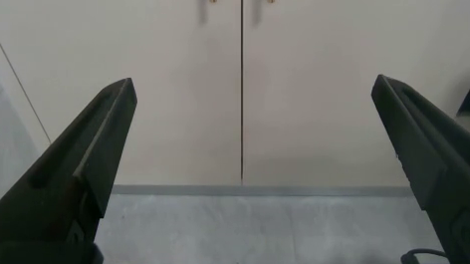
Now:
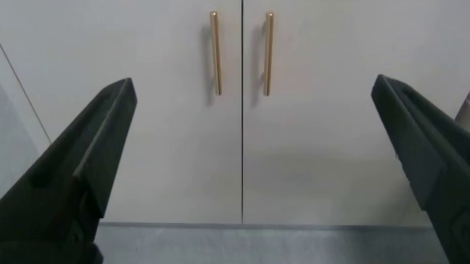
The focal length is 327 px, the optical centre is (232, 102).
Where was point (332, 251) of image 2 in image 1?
[343, 219]
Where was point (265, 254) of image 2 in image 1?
[268, 222]
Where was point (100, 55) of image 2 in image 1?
out of view
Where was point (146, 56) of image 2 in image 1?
out of view
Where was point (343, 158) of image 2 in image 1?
[359, 98]
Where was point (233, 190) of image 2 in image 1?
[232, 142]
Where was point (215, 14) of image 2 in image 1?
out of view
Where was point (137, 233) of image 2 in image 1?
[125, 200]
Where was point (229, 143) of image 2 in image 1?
[227, 78]
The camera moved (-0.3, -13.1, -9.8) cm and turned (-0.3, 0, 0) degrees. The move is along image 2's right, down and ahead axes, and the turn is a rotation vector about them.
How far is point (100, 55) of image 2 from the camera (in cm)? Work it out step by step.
Match in image 1: out of view, so can't triangulate
Depth ≈ 54.1 cm
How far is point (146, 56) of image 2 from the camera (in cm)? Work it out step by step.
Match in image 1: out of view, so can't triangulate
Depth ≈ 53.9 cm
